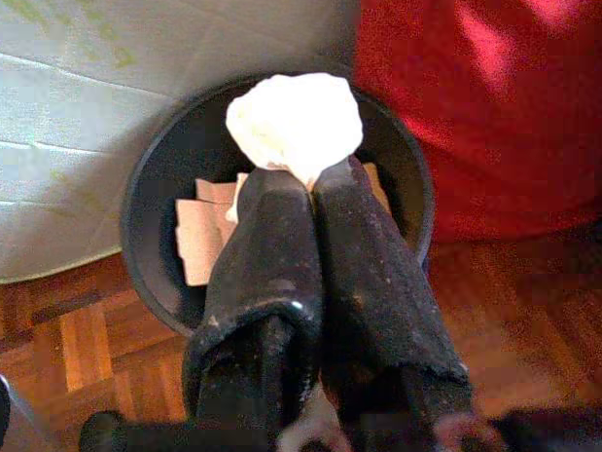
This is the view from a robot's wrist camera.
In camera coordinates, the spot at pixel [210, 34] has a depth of 34.7 centimeters.
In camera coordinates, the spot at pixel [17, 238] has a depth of 55.9 centimeters.
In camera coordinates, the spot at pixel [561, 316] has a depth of 54.7 centimeters.
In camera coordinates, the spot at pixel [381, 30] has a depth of 30.7 centimeters.
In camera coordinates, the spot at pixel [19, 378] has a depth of 61.8 centimeters.
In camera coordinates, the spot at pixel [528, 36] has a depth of 25.6 centimeters.
